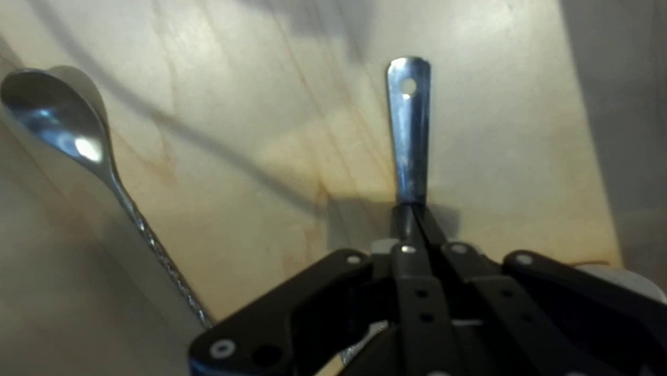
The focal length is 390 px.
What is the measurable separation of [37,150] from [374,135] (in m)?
0.134

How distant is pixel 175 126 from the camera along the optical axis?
158 millimetres

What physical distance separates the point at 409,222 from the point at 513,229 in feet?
0.194

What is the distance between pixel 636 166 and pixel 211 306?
20.1 centimetres

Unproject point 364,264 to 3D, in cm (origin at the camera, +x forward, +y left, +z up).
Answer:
(11.6, -0.9, -2.3)

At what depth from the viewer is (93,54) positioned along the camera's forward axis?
5.78 inches

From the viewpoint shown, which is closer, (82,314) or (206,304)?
(82,314)

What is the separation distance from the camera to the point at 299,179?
6.58 inches

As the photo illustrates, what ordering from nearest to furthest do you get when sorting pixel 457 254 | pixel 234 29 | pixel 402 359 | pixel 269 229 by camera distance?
pixel 402 359
pixel 457 254
pixel 234 29
pixel 269 229

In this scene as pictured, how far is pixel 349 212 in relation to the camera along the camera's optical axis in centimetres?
17.3

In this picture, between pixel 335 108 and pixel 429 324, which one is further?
pixel 335 108

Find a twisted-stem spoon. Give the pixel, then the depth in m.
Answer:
[53,109], 0.145 m

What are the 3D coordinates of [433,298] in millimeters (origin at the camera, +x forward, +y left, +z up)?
(95, -24, -27)

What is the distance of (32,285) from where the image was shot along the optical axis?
14.0 centimetres

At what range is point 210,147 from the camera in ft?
0.529

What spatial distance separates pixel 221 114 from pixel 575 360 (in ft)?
0.449

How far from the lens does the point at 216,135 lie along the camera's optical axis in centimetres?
15.9

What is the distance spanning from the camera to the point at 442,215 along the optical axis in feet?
0.569
